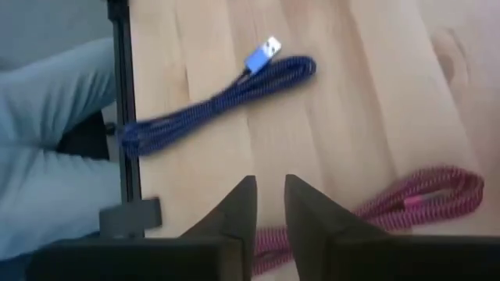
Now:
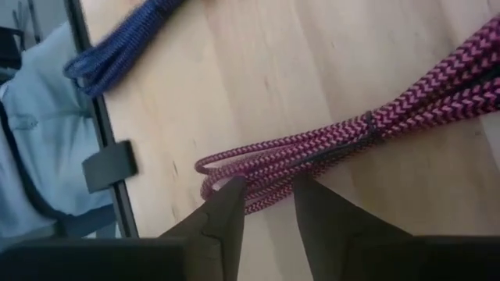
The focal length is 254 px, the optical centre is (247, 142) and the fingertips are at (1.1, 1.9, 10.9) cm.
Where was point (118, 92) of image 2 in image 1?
[155, 156]
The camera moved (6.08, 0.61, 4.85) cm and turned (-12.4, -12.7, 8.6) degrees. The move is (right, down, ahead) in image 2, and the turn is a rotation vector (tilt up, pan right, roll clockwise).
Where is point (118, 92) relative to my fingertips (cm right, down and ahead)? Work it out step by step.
Same point in image 1: (155, 156)
Lens distortion: small
Corrected for the turn = (155, 156) rotated by (12.4, 12.7, -8.6) degrees = (213, 110)
Shift in x = 213 - 118 = 95 px
Pixels from centre = 213 - 247 = -34 px
Depth = (focal length × move right - pixels from centre × move ahead) / shift = (254 × 6.08 - (-34) × 4.85) / 95 = (1544.32 - (-164.9)) / 95 = 1709.22 / 95 = 18.0 cm
Right of the camera = (x - centre x) × depth / focal length = (118 - 247) × 18.0 / 254 = -9.1 cm
Down from the camera = (y - centre y) × depth / focal length = (92 - 142) × 18.0 / 254 = -3.5 cm
Offset = (right, down, depth) - fingertips = (-9.1, -3.5, 18.0) - (1.1, 1.9, 10.9) = (-10.2, -5.4, 7.1) cm
Between the fingers? no
